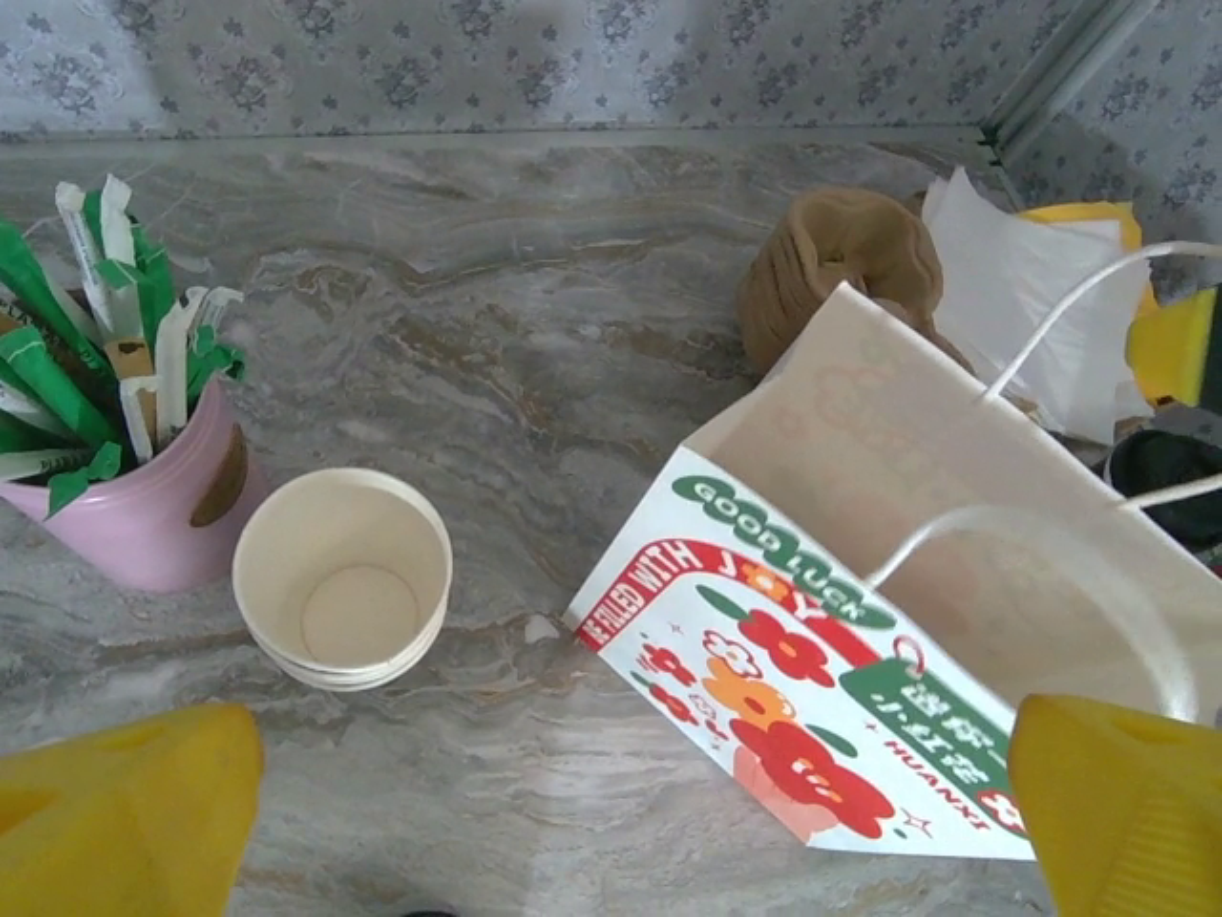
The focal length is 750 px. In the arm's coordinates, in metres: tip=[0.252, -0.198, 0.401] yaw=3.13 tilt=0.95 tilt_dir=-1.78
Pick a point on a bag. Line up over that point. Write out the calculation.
Bag: pixel (854, 702)
Where the gripper would land: (460, 820)
Error right in the picture: about 0.132 m
Error up in the picture: about 0.037 m
Picture right, in the arm's axes = (cos(yaw), sin(yaw)) = (cos(3.13), sin(3.13)) = (-1.000, 0.012)
Picture up, in the arm's axes = (-sin(yaw), cos(yaw)) = (-0.012, -1.000)
Move = error right * picture right + error up * picture up = 0.132 * (-1.000, 0.012) + 0.037 * (-0.012, -1.000) = (-0.132, -0.035) m
Target = tip + move = (0.252, -0.198) + (-0.132, -0.035) = (0.120, -0.233) m
Distance to move = sqrt((-0.132)^2 + (-0.035)^2) = 0.137 m
Lined up before moving (within 0.02 m)? 0.137 >= 0.02, so no
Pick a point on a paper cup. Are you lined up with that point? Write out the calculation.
Paper cup: pixel (346, 558)
Where the gripper would land: (460, 820)
Error right in the picture: about -0.075 m
Error up in the picture: about 0.125 m
Picture right, in the arm's axes = (cos(yaw), sin(yaw)) = (cos(3.13), sin(3.13)) = (-1.000, 0.012)
Picture up, in the arm's axes = (-sin(yaw), cos(yaw)) = (-0.012, -1.000)
Move = error right * picture right + error up * picture up = -0.075 * (-1.000, 0.012) + 0.125 * (-0.012, -1.000) = (0.073, -0.126) m
Target = tip + move = (0.252, -0.198) + (0.073, -0.126) = (0.325, -0.324) m
Distance to move = sqrt(0.073^2 + (-0.126)^2) = 0.146 m
Lined up (within 0.02 m)? 0.146 >= 0.02, so no
